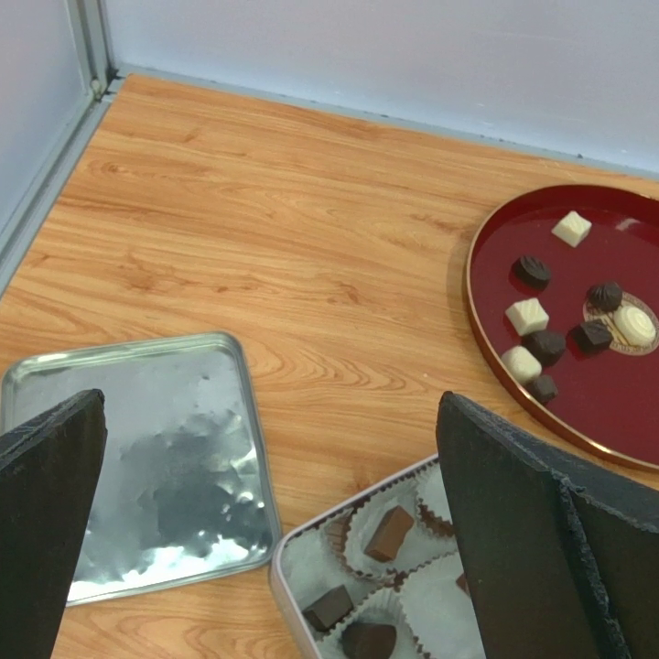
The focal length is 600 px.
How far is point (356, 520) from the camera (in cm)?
40.0
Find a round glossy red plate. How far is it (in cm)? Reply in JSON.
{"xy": [637, 408], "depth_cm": 48.6}
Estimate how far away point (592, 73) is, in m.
0.59
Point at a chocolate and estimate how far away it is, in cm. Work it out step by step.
Pixel: (385, 543)
Edges: (376, 559), (404, 510)
Apparent span = √((404 − 376)² + (559 − 510)²) = 56 px
Real span ≈ 3.8 cm
Distance from the camera = focal length × real span ÷ apparent span = 600 × 3.8 ÷ 56 = 40.7 cm
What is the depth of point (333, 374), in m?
0.48
